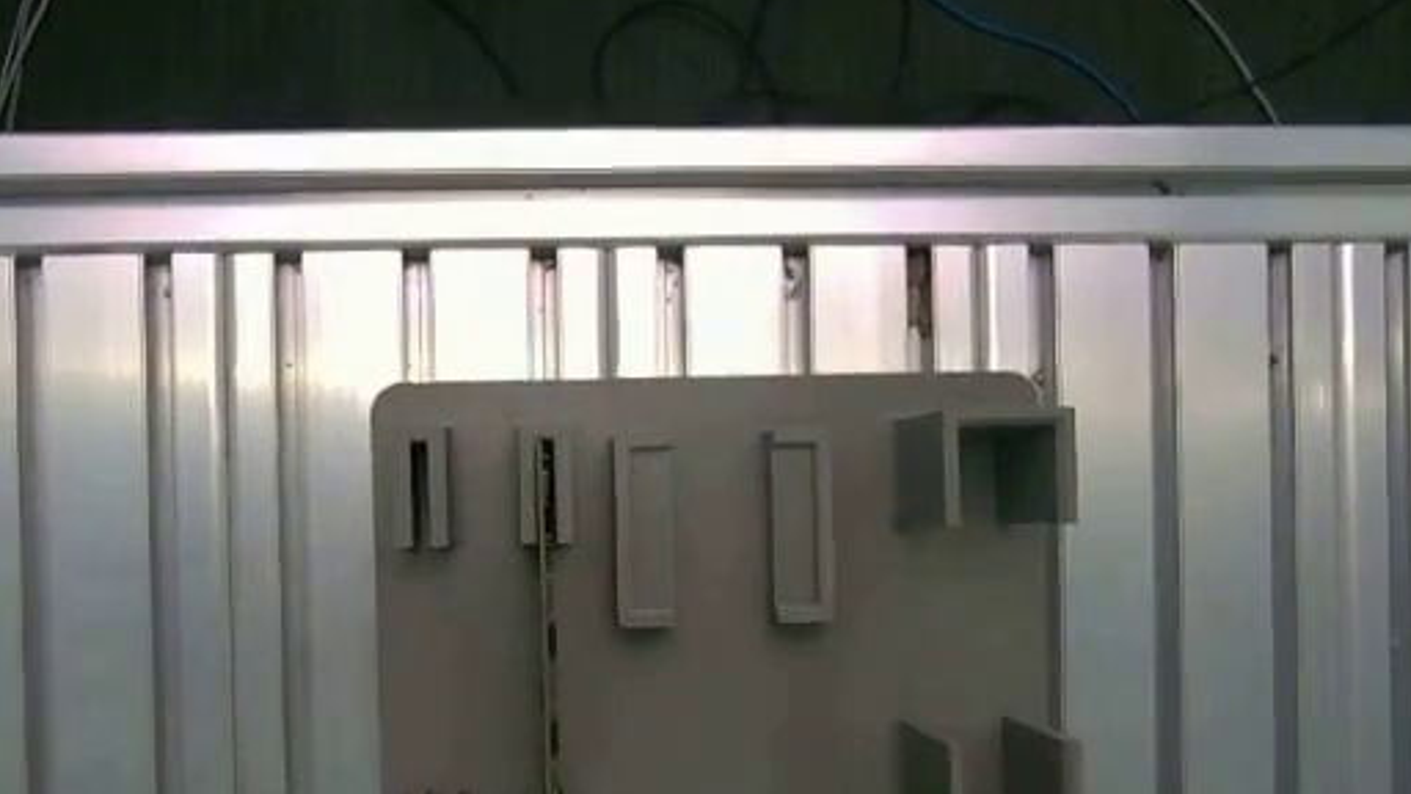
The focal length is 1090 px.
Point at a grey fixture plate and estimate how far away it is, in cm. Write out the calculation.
Pixel: (803, 632)
Edge pixels: (384, 734), (1059, 720)
Span in pixels = √((1059 − 384)² + (734 − 720)²) = 675 px
True span ≈ 21.3 cm
Depth = focal length × true span / span in pixels = 1090 × 21.3 / 675 = 34.4 cm
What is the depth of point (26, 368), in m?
0.338
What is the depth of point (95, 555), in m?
0.335
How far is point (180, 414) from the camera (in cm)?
33.7
